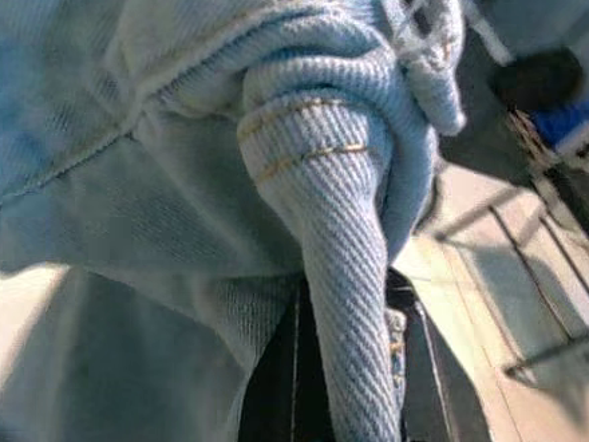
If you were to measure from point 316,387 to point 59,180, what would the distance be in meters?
0.083

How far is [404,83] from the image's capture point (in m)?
0.077

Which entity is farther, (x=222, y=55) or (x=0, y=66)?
(x=0, y=66)

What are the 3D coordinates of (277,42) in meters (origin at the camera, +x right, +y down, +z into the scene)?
(-0.002, -0.025, 0.074)

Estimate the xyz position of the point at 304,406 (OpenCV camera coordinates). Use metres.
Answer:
(0.001, 0.022, 0.067)

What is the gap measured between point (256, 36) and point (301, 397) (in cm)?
4.8

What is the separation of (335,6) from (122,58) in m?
0.046

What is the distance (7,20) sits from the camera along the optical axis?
0.120m

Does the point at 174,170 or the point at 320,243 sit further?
the point at 174,170

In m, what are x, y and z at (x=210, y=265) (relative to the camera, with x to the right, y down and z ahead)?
(-0.016, 0.009, 0.108)

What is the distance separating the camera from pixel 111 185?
0.116 metres

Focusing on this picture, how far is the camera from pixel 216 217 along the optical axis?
10.1 cm

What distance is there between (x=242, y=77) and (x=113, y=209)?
0.054m

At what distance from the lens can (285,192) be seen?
71 mm

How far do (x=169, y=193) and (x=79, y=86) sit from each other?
33 millimetres

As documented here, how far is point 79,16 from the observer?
117 mm

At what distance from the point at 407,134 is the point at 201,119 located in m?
0.034

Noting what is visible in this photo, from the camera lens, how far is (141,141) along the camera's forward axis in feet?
0.331

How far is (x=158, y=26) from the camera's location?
0.085 m

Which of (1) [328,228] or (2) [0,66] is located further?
(2) [0,66]

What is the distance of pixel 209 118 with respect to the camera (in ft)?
0.293
